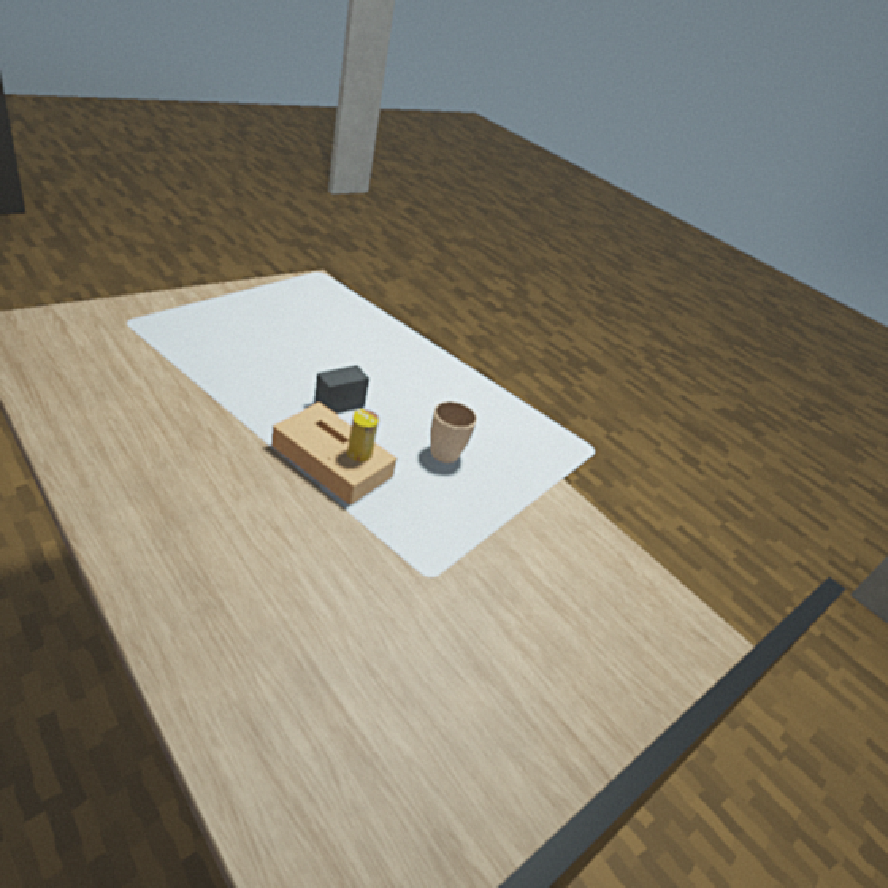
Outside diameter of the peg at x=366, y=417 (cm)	3 cm
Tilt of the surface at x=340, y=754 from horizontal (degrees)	0°
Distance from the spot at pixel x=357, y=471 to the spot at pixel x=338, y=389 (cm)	16 cm
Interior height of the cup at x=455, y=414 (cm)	7 cm
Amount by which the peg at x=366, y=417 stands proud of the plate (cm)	6 cm
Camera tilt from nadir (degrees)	52°
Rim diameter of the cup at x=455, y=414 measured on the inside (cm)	6 cm
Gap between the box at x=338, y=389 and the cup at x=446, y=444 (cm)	12 cm
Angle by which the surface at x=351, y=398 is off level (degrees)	90°
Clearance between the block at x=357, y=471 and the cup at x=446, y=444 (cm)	7 cm
